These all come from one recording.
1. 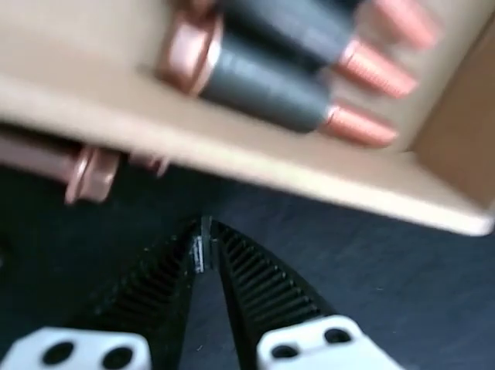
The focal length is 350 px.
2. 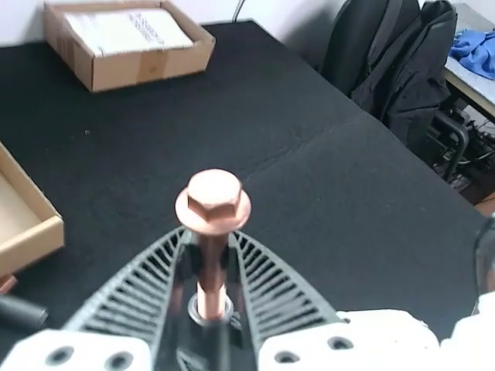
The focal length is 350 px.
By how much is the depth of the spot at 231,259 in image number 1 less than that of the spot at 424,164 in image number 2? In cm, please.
45.4
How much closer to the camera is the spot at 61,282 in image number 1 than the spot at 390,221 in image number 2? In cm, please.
31.1
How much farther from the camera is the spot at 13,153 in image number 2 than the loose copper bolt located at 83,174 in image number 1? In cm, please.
23.4
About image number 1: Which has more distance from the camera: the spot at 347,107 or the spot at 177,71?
spot at 347,107
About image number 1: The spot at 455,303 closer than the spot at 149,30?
no
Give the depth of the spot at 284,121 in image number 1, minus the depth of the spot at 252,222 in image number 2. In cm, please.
-25.8
